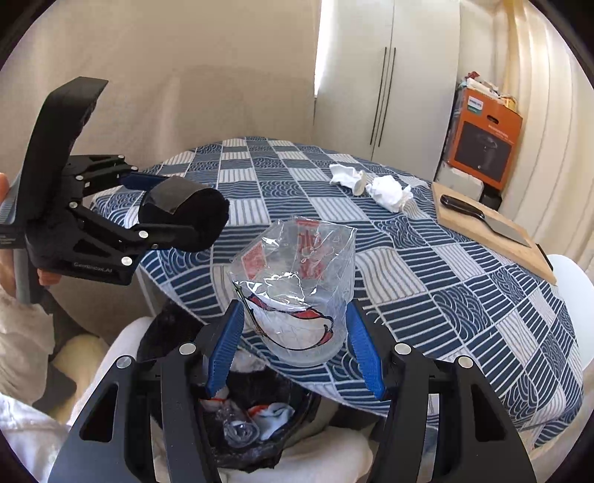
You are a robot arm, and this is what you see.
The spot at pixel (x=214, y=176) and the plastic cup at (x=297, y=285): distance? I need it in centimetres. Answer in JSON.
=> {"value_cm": 39}
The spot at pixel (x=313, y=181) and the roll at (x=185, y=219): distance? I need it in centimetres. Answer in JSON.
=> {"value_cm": 31}
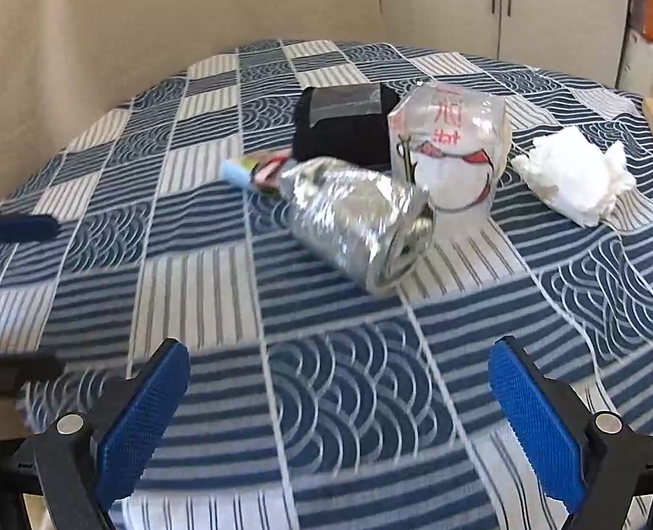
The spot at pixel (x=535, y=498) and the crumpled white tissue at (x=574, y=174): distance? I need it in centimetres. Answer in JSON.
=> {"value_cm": 18}
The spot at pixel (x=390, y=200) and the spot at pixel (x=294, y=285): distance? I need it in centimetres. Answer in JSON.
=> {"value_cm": 7}
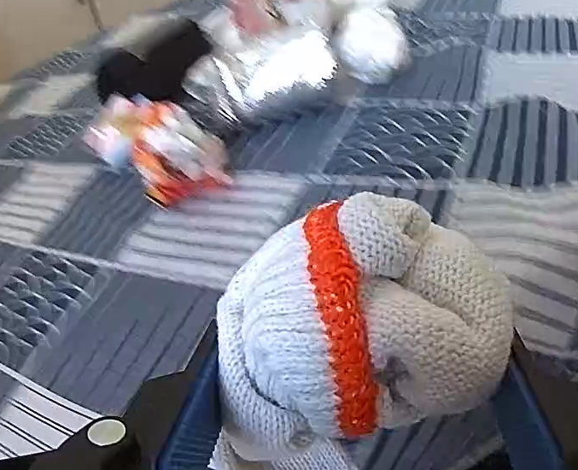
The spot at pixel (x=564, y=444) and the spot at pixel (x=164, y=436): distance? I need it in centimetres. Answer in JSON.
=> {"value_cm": 7}
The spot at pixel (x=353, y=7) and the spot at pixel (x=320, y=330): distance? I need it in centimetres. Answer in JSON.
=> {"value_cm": 34}
